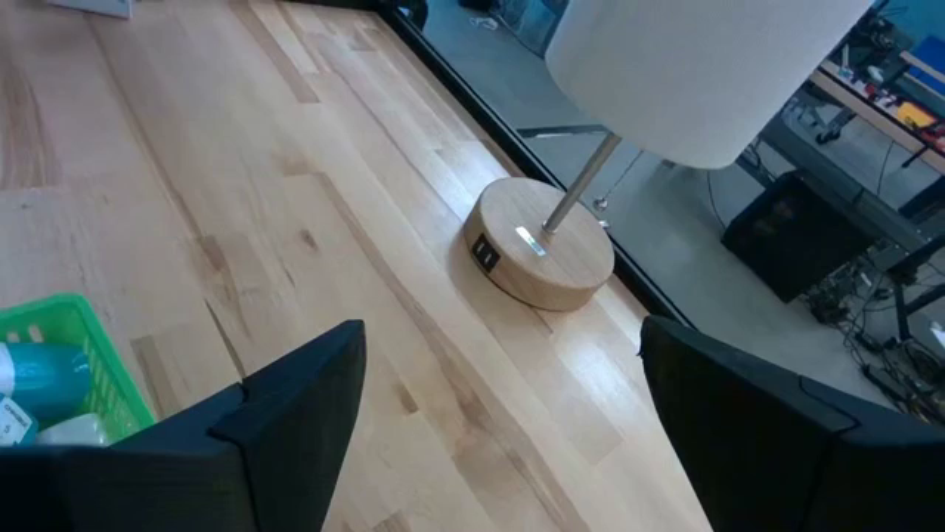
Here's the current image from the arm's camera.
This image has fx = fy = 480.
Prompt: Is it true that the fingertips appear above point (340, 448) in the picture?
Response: Yes.

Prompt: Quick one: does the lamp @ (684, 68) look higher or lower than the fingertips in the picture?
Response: Higher.

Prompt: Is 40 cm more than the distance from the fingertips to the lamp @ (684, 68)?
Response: Yes.

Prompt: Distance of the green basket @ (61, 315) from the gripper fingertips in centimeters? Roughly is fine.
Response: 22 cm.

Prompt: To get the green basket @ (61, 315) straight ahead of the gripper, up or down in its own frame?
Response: Down.

